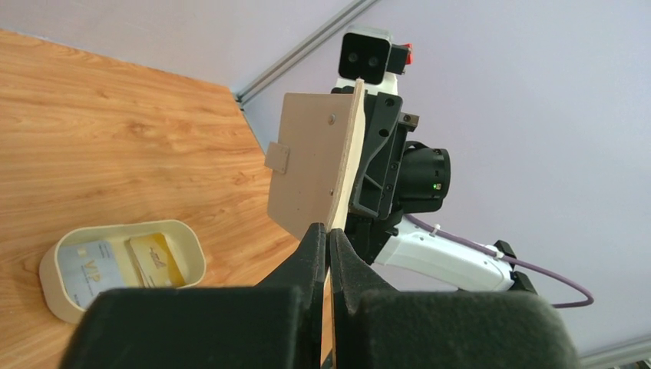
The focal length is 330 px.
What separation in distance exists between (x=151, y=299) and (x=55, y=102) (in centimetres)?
58.7

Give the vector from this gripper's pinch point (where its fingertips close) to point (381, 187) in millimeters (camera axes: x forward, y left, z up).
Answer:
(114, -40, 18)

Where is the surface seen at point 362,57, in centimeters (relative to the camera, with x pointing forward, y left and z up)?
(29.0, -2.7, 11.5)

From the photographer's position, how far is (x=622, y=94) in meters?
0.691

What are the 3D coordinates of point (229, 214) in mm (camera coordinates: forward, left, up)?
(668, 205, -53)

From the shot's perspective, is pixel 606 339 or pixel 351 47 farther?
pixel 606 339

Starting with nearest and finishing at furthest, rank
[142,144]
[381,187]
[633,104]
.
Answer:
[381,187], [142,144], [633,104]

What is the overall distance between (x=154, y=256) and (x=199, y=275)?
0.069 meters

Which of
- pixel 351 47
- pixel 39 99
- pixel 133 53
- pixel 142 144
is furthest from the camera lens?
pixel 133 53

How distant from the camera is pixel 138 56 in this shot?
633 mm

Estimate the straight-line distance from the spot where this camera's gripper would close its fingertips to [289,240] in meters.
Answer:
0.672

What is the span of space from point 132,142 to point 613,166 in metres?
0.959

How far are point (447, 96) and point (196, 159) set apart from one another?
1.956ft

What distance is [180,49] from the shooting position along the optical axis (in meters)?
0.677

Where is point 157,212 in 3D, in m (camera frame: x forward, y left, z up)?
(0.521, 0.275, -0.039)

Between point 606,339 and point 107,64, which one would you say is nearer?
point 107,64

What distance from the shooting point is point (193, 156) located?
0.656m

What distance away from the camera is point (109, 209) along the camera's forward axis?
1.497ft

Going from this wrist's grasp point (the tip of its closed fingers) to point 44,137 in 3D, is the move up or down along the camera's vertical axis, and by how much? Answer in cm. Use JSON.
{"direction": "up", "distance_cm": 8.4}

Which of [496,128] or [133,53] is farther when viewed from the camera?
[496,128]

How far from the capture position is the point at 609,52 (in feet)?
2.264

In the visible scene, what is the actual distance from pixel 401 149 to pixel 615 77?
0.704 metres

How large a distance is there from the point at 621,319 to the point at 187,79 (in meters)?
1.138

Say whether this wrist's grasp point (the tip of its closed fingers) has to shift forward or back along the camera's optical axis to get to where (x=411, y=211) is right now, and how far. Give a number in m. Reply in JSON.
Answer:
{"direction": "forward", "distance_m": 0.225}

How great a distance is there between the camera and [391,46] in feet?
0.943

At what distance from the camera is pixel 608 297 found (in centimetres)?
74.7

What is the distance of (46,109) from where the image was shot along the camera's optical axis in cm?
45.0
